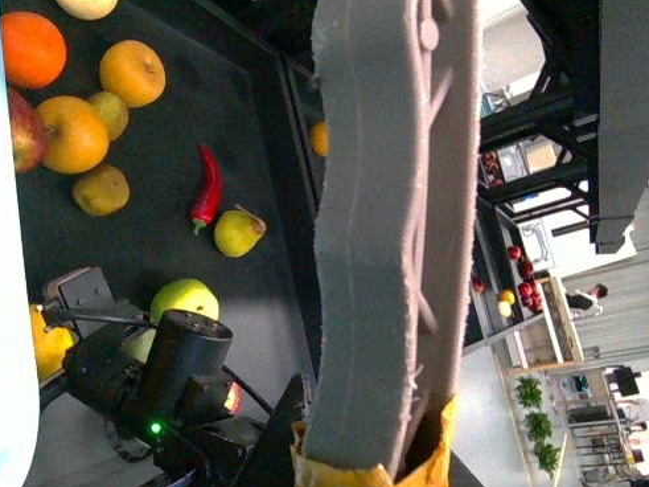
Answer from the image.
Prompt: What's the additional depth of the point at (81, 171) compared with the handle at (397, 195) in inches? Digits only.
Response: 20.0

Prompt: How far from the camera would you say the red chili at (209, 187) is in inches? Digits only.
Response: 31.7

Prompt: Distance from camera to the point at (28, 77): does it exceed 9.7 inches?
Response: Yes

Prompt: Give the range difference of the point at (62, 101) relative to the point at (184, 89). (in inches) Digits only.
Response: -11.9

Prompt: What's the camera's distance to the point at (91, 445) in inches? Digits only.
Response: 20.3

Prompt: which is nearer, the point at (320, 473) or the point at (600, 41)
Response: point at (320, 473)

